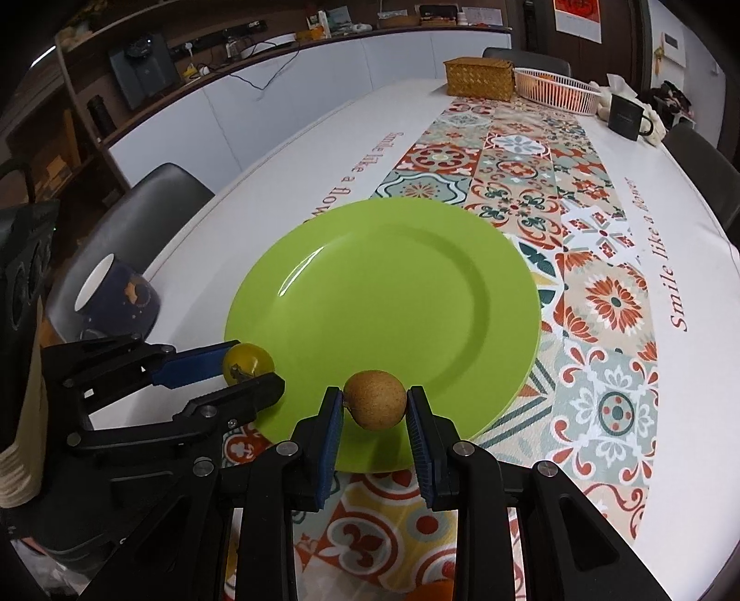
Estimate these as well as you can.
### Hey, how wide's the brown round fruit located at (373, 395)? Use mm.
25mm.

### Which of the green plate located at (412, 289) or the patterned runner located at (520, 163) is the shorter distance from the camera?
The green plate.

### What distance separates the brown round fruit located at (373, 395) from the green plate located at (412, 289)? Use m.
0.109m.

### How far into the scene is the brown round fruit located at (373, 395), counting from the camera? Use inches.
4.2in.

